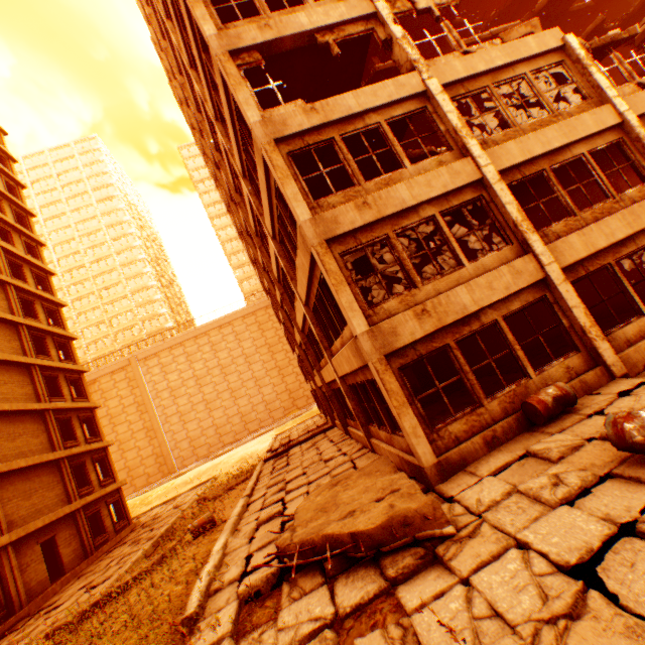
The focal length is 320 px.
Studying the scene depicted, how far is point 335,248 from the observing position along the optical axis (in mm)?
7727

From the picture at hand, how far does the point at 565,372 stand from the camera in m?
7.52

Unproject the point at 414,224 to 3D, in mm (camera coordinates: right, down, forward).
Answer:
(2325, -2478, 8133)

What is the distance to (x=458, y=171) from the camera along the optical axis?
8406 mm

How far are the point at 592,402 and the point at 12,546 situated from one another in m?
22.6

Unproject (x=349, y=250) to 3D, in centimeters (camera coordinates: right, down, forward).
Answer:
(65, -174, 781)

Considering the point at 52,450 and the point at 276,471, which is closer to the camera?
the point at 276,471

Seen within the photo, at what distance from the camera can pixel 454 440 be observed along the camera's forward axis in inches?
273

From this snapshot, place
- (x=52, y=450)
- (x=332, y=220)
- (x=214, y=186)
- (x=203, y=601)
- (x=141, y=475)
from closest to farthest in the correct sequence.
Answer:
1. (x=203, y=601)
2. (x=332, y=220)
3. (x=52, y=450)
4. (x=141, y=475)
5. (x=214, y=186)

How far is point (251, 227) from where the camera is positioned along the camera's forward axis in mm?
18297

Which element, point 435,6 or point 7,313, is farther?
point 7,313

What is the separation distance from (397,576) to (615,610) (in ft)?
8.48

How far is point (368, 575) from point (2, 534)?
18.4 meters

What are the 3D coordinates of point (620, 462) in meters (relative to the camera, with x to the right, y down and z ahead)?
(4.16, 1.95, 4.51)

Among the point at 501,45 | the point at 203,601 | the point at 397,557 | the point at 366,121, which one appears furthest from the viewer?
the point at 501,45

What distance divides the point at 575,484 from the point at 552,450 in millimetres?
1179

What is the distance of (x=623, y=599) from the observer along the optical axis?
2.83m

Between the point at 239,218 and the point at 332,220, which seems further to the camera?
the point at 239,218

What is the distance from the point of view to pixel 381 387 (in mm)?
7113

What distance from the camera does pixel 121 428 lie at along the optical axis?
155 feet

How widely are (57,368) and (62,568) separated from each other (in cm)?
1234

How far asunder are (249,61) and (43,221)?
76.3 m

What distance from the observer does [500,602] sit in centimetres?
329
